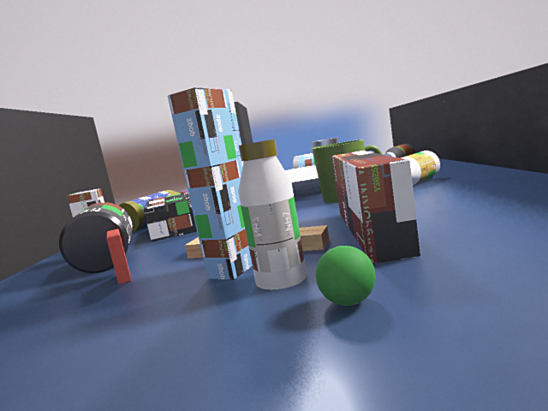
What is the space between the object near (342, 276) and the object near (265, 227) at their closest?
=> 38 mm
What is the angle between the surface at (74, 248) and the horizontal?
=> 90 deg
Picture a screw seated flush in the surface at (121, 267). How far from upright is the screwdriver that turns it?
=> 90 deg
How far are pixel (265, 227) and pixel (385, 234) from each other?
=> 103 mm
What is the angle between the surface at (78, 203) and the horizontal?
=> 90 deg
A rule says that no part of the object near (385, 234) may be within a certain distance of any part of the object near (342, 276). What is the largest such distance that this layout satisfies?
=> 51 mm
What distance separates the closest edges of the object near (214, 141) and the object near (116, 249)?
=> 93 mm
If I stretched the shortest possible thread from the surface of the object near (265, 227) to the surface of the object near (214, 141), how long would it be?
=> 22 mm
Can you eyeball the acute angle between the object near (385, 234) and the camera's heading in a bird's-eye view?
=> 4 deg
